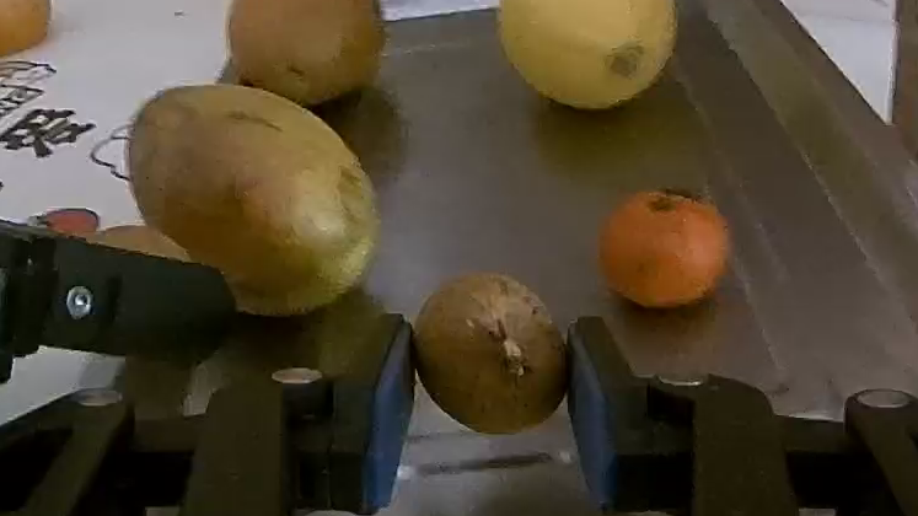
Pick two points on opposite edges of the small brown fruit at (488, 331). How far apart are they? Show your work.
True span ≈ 2.5 cm
Endpoints: (482, 273), (499, 433)
Span in pixels = sqrt((499 - 482)^2 + (433 - 273)^2) = 161 px
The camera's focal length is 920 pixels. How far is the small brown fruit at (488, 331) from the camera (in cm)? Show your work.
Distance = focal length * true span / span in pixels = 920 * 2.5 / 161 = 14.3 cm
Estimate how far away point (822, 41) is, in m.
0.344
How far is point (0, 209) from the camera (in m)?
0.272
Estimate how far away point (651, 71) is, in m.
0.284
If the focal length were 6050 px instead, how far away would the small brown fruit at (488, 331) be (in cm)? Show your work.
Distance = focal length * true span / span in pixels = 6050 * 2.5 / 161 = 93.9 cm
